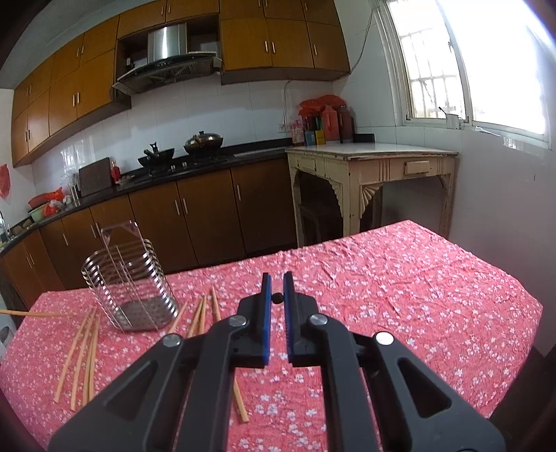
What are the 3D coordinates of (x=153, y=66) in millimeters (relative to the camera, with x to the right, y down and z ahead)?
(-887, -1147, 1005)

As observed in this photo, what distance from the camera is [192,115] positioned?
1599mm

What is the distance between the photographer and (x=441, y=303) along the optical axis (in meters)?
0.26

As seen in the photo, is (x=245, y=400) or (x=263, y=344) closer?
(x=263, y=344)

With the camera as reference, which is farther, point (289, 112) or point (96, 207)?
point (289, 112)

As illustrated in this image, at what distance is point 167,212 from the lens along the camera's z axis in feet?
4.31

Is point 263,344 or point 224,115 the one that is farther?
point 224,115

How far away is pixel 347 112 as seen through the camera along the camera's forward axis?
1.62 metres

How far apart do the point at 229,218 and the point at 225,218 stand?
0.03 metres

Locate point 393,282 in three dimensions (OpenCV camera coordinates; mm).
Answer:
(210, 101, 337)

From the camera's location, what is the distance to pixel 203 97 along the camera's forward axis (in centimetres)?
156.7

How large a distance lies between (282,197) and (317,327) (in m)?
1.46

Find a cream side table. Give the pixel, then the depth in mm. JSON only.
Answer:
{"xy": [371, 173], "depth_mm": 722}

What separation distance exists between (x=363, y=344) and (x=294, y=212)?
5.025 ft

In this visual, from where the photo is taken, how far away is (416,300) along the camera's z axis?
0.28m

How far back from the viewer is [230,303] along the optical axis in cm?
34.4

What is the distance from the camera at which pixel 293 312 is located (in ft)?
0.27

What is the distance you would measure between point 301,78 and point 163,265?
2030 millimetres
